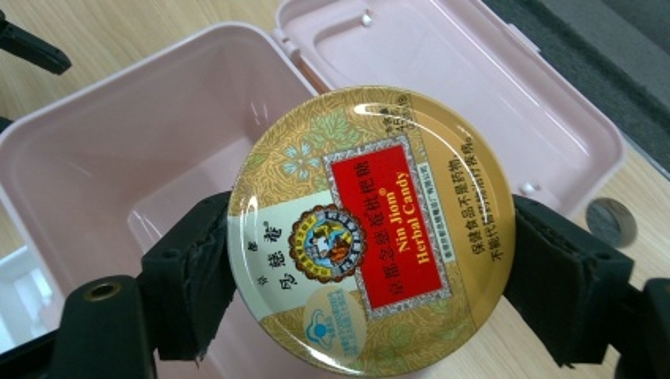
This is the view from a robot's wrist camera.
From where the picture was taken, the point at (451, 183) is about 8.0 centimetres away.
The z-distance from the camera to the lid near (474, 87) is 25.1 centimetres.
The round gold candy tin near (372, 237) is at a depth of 7.9 centimetres.
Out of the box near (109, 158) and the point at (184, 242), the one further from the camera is the box near (109, 158).
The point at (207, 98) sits 24.3 centimetres from the camera.
